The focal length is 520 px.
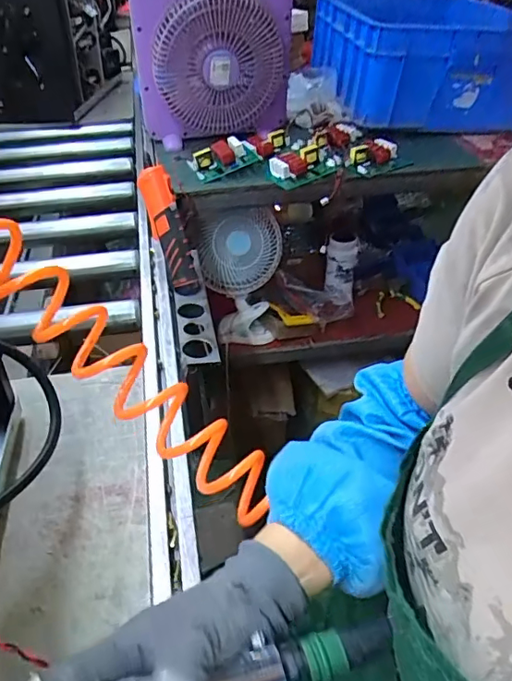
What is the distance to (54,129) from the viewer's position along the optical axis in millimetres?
1284

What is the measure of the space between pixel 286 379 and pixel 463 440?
1.032 m

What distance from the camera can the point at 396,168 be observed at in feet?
3.415

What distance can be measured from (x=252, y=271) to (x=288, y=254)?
0.319 m

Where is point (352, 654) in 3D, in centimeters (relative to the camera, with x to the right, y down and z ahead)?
(5.7, 18.6, 31.6)

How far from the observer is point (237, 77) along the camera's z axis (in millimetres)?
1040

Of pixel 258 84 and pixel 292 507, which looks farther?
pixel 258 84

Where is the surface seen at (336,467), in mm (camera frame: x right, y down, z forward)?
(54, 86, 360)

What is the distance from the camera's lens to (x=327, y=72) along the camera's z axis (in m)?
1.311

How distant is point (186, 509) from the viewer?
1.575ft

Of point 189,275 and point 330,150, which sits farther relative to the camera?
point 330,150

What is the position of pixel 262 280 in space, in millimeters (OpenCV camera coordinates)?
(14, -136, 1180)

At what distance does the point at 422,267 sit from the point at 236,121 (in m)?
0.620

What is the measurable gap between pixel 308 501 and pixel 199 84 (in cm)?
93.4

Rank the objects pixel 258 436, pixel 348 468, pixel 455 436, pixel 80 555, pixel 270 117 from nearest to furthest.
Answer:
pixel 455 436 → pixel 348 468 → pixel 80 555 → pixel 270 117 → pixel 258 436

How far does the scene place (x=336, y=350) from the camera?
4.209ft

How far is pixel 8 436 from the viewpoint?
51.9 cm

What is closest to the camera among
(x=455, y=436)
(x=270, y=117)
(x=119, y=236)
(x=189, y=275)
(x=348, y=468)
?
(x=455, y=436)

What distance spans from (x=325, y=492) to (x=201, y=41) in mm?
929

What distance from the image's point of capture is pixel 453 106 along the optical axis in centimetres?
111.0

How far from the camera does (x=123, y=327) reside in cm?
75.1

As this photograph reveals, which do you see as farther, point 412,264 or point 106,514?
point 412,264

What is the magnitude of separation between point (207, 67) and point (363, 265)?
64.0 cm
